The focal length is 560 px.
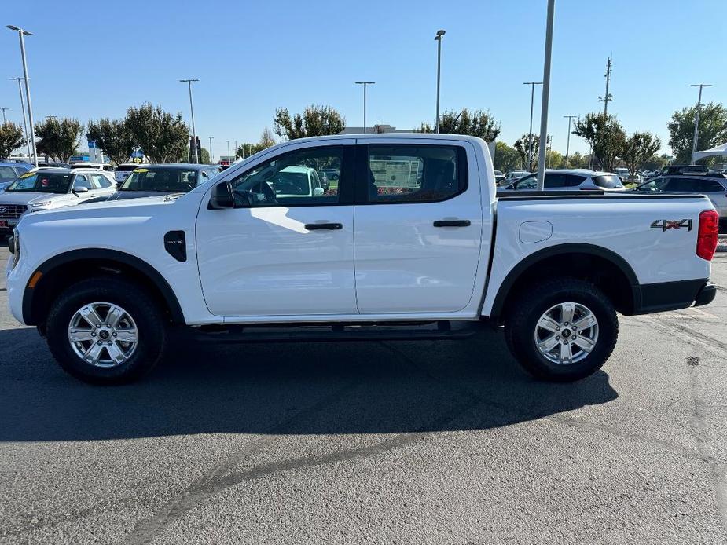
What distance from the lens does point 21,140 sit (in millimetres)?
54781

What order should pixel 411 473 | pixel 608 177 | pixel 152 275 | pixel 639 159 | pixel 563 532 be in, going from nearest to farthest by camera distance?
1. pixel 563 532
2. pixel 411 473
3. pixel 152 275
4. pixel 608 177
5. pixel 639 159

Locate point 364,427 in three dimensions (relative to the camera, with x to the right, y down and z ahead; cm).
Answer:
(1, 106, 386)

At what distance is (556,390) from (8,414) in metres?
4.12

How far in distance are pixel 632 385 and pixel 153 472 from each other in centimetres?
369

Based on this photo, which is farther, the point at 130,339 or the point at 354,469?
the point at 130,339

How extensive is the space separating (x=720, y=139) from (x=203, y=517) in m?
83.1

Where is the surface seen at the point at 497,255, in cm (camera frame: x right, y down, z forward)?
(104, -13, 440)

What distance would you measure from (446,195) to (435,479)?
85.9 inches

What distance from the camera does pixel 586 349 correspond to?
4.57 metres

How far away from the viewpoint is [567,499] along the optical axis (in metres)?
3.03

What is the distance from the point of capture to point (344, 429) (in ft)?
12.6

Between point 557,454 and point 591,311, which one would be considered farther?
point 591,311

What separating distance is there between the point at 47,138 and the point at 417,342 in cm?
5473

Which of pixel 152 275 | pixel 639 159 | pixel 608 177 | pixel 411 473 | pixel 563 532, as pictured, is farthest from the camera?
pixel 639 159

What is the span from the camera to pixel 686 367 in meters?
5.09

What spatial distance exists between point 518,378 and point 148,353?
306cm

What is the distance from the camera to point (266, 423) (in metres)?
3.92

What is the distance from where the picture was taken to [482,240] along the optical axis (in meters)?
4.38

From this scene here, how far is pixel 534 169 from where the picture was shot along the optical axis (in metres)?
50.8

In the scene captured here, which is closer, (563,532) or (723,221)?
(563,532)

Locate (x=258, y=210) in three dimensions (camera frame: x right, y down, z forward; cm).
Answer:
(-80, -48, 434)

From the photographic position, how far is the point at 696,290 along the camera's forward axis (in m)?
4.64
